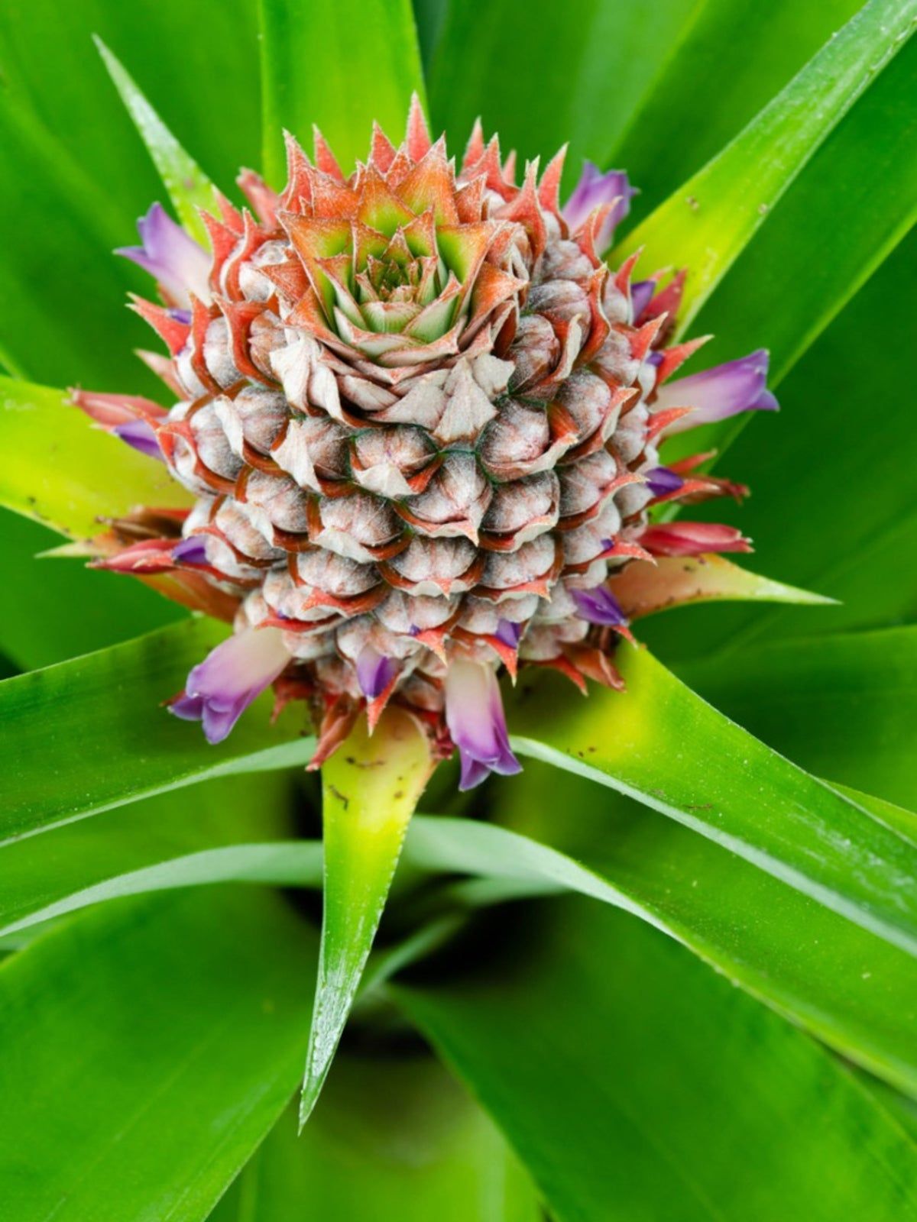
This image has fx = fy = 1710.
Q1. Edge to edge, how wide is the purple flower at <477, 722> in inches? Just the number.
A1. 0.3

